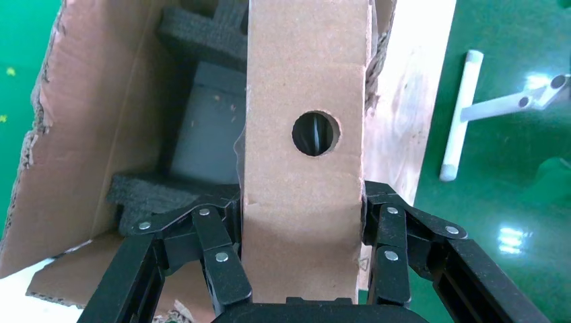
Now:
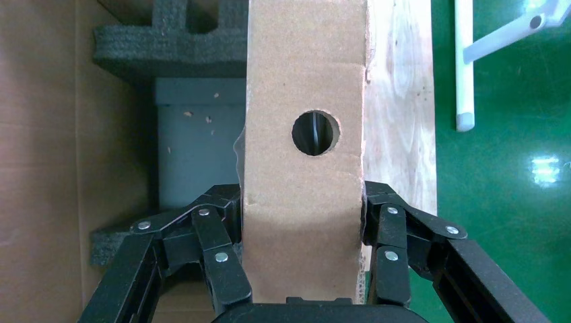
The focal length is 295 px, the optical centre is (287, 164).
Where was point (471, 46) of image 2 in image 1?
[469, 108]
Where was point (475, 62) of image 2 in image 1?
[469, 122]
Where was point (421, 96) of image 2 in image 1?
[416, 139]
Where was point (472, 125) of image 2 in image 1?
[453, 177]
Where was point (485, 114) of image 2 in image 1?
[467, 170]
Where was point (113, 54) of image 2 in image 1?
[174, 32]
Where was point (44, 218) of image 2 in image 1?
[89, 148]
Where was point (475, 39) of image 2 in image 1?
[474, 102]
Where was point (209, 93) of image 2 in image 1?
[240, 85]
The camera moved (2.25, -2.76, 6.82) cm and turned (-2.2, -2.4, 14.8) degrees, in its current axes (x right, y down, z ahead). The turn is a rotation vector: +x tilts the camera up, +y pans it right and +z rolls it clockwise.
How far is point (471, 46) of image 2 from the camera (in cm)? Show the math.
Same point in image 1: (469, 108)
Lens distortion: small
With the camera's turn undone = (469, 108) rotated by (2.2, 2.4, -14.8) degrees = (466, 47)
Shift in x = 466 − 471 = -5 px, too small to triangulate
Depth by eye ≈ 99.2 cm
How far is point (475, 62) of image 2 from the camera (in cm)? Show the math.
Same point in image 1: (469, 122)
Lens distortion: small
With the camera's turn undone = (469, 122) rotated by (2.2, 2.4, -14.8) degrees = (469, 61)
Shift in x = 469 − 475 = -6 px, too small to triangulate
Depth by eye ≈ 104.7 cm
